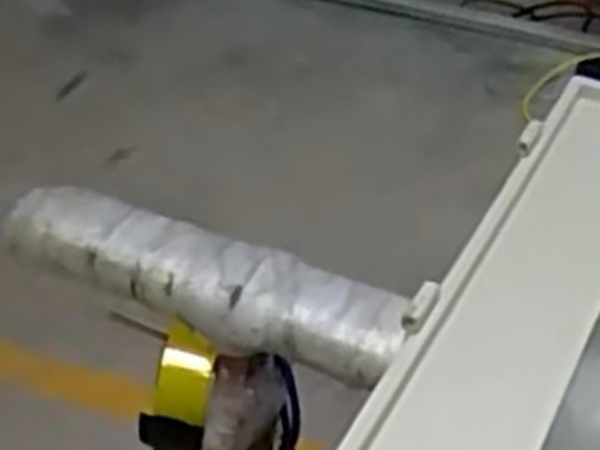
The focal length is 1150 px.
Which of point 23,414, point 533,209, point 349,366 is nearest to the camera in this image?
point 349,366

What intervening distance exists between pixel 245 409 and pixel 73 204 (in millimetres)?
235

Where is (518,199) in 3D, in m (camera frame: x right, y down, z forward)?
(0.198, -0.023, 1.045)

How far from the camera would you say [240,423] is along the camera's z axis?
1012mm

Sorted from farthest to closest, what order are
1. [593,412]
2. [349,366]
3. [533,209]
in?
[533,209]
[349,366]
[593,412]

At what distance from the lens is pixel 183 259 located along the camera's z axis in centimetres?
97.8

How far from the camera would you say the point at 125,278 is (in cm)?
97.2

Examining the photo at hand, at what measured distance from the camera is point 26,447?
2025 mm

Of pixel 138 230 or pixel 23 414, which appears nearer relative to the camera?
pixel 138 230

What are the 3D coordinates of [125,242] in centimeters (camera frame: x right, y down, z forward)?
(-14.8, 1.5, 97.2)

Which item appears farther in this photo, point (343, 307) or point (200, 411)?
point (200, 411)

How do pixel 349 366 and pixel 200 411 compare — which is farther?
pixel 200 411

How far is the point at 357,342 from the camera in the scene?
905 millimetres

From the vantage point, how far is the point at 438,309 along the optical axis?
870mm

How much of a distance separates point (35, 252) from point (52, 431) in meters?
1.09

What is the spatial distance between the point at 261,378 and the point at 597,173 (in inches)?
14.90

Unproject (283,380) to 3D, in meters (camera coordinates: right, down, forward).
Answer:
(-0.016, 0.150, 1.104)

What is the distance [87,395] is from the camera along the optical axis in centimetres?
203.1

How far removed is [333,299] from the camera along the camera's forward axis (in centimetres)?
93.9

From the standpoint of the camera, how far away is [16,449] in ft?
6.65

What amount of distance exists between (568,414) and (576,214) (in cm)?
25.6

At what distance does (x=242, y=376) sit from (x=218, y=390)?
0.02m

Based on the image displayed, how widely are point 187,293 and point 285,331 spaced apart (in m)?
0.09
